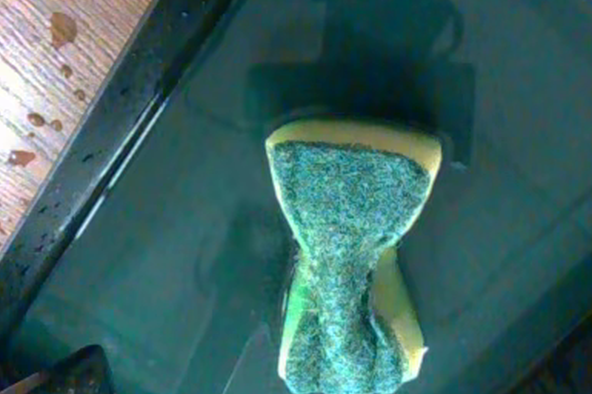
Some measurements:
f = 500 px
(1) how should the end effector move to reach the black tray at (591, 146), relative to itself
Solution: Right by 8.0 cm, up by 1.1 cm, forward by 9.2 cm.
